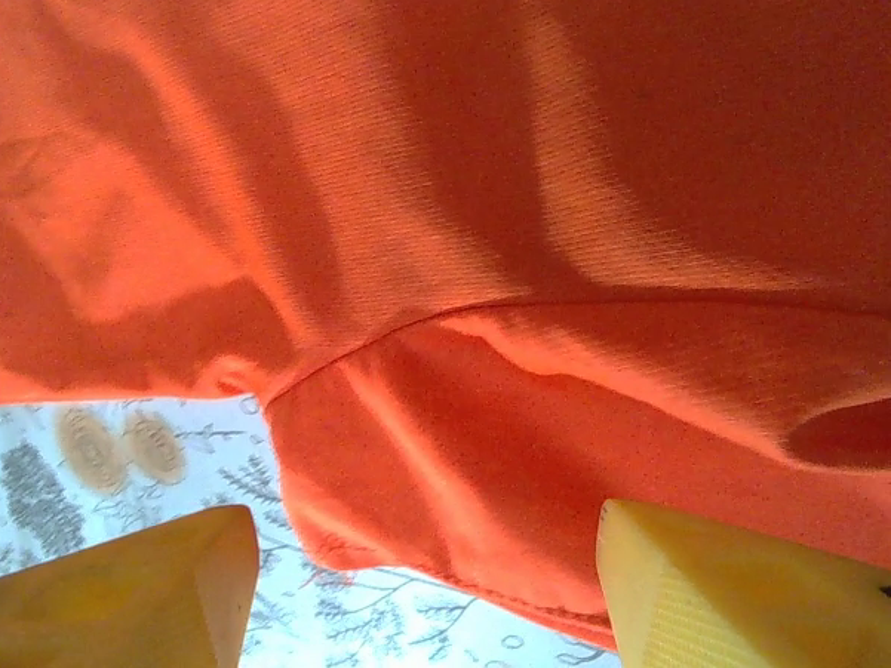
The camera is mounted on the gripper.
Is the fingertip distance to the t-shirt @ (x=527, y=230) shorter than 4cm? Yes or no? no
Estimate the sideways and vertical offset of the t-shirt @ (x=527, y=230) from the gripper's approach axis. 2.1cm right / 3.6cm up
